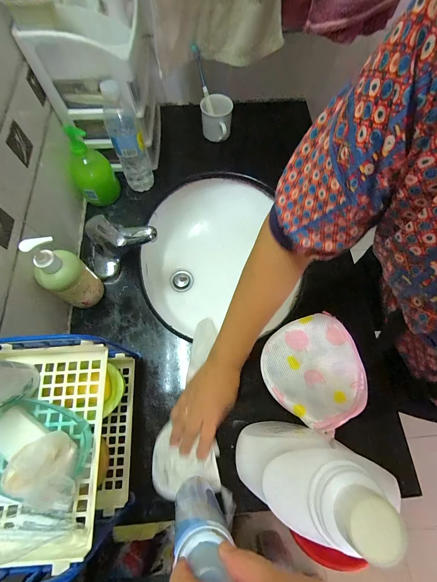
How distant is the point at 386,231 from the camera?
28.1 cm

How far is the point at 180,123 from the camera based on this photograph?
707mm

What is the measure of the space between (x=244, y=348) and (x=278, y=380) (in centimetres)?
9.5

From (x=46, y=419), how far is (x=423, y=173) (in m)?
0.454

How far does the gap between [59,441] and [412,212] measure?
0.414 m

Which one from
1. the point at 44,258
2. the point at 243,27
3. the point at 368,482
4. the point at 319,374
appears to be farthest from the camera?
the point at 243,27

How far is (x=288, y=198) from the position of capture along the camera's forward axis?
0.992 feet

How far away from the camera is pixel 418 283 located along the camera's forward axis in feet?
0.843

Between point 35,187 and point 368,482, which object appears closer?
point 368,482

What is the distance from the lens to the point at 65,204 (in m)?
0.585

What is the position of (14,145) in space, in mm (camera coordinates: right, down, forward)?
(-324, -231, 412)

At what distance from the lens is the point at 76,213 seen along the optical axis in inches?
23.62

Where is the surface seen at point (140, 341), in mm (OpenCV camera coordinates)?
(-149, 97, 494)

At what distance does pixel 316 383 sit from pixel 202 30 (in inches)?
29.64

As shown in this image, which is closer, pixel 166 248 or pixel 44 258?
pixel 44 258

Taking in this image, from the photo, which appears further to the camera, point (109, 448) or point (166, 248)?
point (166, 248)

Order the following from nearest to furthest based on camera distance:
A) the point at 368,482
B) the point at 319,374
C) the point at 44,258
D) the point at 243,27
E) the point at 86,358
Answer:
the point at 368,482 → the point at 86,358 → the point at 44,258 → the point at 319,374 → the point at 243,27

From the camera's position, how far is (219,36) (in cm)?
54.6

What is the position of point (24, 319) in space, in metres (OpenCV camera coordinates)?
(-0.346, 0.051, 0.462)

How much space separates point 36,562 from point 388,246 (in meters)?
0.465

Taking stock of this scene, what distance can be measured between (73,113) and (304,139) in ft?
1.641

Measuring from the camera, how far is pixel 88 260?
0.567 m

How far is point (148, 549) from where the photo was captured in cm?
45.9
